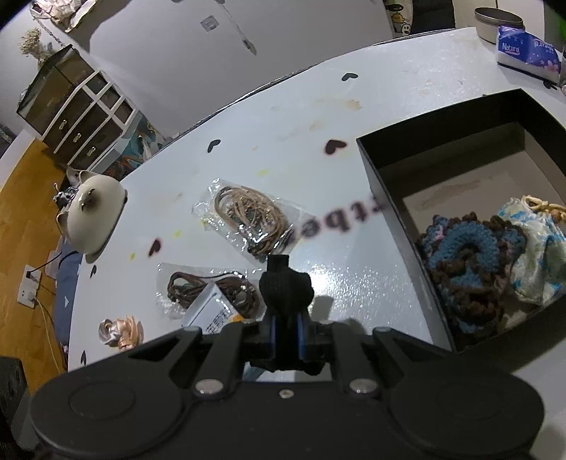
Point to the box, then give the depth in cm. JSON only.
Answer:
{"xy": [399, 219], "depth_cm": 15.4}

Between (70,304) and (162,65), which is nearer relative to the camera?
(70,304)

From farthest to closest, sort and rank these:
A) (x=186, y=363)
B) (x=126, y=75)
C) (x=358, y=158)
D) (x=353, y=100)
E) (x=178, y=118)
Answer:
(x=178, y=118) > (x=126, y=75) > (x=353, y=100) > (x=358, y=158) > (x=186, y=363)

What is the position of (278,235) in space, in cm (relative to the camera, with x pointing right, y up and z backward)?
(-1.0, 1.1, -26.4)

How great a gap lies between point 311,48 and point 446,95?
84.2 cm

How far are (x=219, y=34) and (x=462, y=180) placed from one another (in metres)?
1.016

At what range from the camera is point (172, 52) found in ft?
2.488

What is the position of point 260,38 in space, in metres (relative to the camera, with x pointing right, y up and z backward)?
(-0.112, 0.808, -0.786)

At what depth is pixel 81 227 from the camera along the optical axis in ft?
1.318

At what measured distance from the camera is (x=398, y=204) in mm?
230

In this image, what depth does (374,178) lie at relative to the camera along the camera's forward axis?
195 millimetres

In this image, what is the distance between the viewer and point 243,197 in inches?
11.88

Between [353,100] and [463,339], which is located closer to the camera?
[463,339]

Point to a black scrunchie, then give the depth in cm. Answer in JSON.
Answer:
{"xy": [286, 292], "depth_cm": 11.5}

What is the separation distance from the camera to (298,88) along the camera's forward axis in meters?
0.398

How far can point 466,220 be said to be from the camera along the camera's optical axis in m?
0.142

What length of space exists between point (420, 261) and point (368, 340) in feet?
0.248

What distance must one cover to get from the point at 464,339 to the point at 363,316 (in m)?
0.086

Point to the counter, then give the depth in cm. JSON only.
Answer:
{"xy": [354, 269], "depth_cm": 22.6}

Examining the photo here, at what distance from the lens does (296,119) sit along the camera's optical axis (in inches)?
14.07
